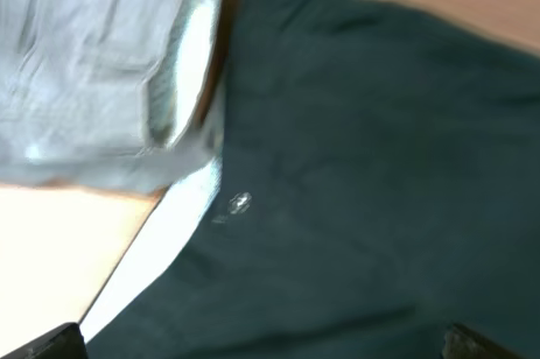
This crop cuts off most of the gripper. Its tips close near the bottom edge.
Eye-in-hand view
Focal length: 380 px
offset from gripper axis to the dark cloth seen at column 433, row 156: 16.4cm right and 4.5cm down
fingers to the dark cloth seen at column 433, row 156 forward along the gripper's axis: 28.5cm
